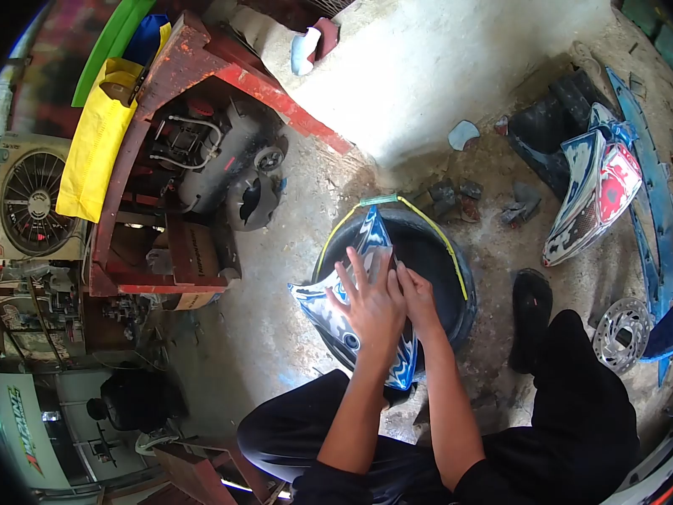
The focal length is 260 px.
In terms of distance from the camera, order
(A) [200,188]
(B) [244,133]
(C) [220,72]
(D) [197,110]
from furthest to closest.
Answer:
(A) [200,188] > (B) [244,133] > (D) [197,110] > (C) [220,72]

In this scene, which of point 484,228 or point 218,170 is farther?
point 218,170

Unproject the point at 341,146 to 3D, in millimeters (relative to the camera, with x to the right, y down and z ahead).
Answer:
(12, -312, 715)

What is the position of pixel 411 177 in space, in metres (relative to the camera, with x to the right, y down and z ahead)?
(0.210, -0.216, 0.695)

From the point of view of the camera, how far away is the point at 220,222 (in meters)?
1.188

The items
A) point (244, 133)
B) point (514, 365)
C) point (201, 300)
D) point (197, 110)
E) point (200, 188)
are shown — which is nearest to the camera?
point (514, 365)

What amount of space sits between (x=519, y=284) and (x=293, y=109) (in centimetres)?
68.3

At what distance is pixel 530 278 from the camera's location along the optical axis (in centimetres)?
48.9

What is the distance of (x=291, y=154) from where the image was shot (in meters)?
0.958

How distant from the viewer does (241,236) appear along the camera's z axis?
1.088 m

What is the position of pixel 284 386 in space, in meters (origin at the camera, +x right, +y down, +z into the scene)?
(-0.222, 0.547, 0.949)

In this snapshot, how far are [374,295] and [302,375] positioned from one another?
67.4cm

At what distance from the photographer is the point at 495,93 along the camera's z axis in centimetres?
51.0

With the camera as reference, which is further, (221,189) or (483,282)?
(221,189)

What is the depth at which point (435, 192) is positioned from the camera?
2.161 ft

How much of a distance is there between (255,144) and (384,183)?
1.617ft

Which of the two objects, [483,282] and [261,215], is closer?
[483,282]

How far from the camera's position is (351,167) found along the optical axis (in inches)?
31.65

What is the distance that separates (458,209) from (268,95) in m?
0.539

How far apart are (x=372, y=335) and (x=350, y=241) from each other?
0.217 m

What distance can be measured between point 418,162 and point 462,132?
159 mm

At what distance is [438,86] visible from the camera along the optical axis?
1.447 feet

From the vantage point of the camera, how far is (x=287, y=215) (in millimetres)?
956
